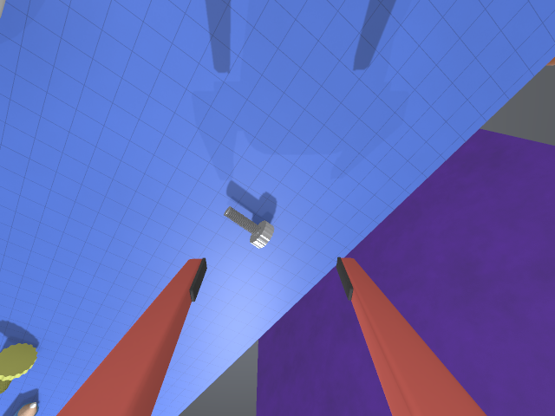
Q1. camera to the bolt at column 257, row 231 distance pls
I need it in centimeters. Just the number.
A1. 16.7

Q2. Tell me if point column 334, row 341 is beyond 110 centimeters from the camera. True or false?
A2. False

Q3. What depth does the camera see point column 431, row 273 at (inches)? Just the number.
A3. 16.6

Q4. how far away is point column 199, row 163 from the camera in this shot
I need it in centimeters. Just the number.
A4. 15.6

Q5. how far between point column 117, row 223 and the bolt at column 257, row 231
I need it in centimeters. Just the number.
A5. 10.3

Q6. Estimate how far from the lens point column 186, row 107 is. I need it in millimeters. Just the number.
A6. 140

